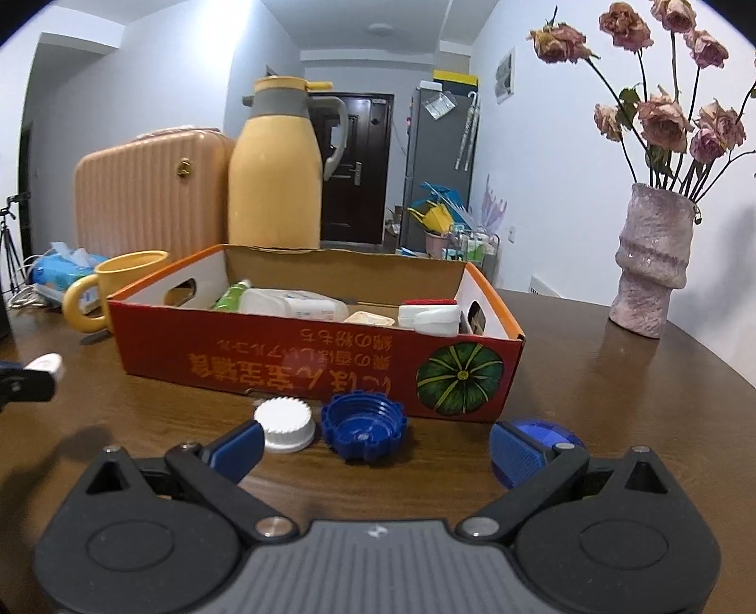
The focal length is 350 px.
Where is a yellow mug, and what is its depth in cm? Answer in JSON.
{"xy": [119, 271], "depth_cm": 28.6}
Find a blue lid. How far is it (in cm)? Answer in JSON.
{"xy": [360, 425], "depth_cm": 22.0}
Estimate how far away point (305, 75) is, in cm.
358.5
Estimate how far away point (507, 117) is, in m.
1.73
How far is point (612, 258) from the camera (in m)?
0.85
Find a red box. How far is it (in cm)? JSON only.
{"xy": [460, 378], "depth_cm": 22.9}
